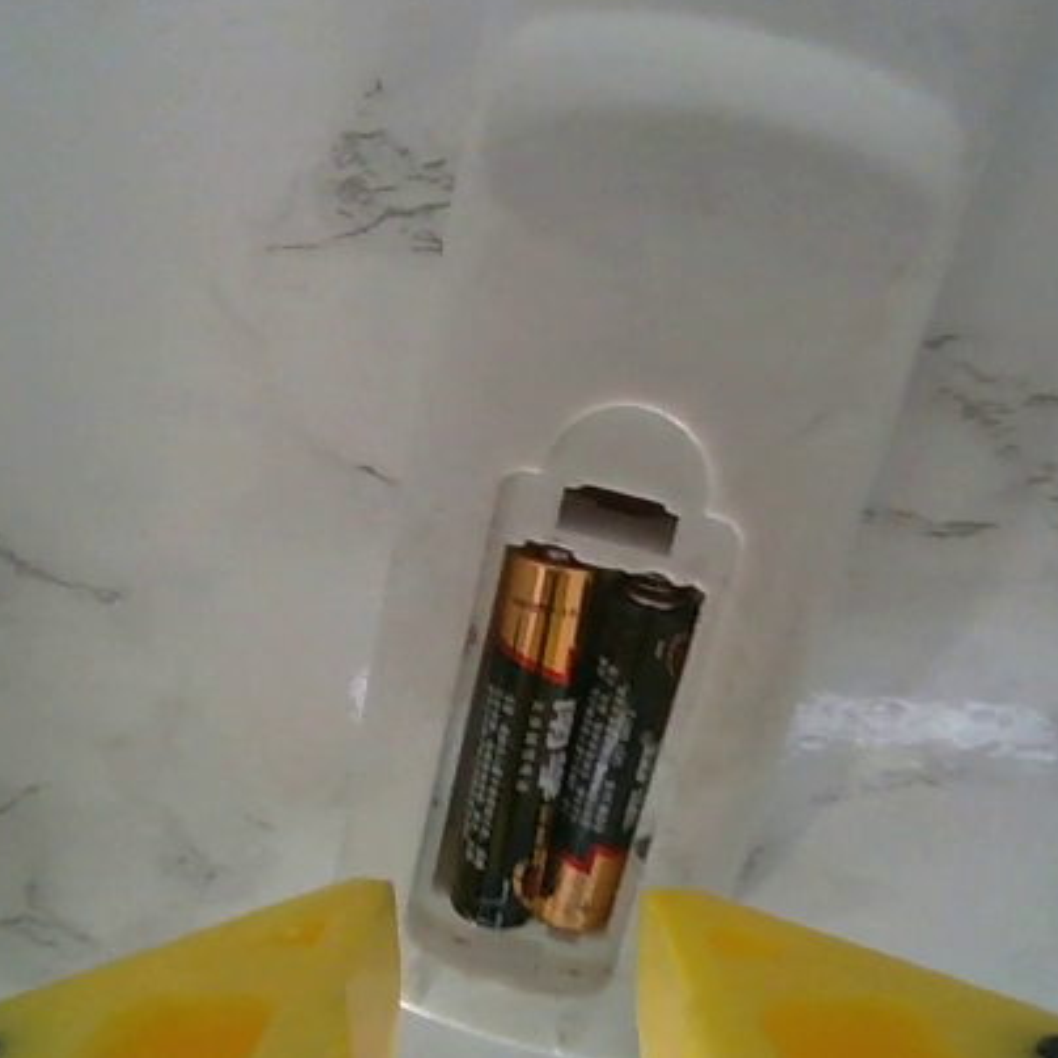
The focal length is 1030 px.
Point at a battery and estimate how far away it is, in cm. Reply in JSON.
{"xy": [522, 711], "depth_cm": 11.3}
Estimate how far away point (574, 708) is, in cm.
11.2
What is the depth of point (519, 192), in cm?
10.1
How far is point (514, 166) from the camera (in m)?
0.102
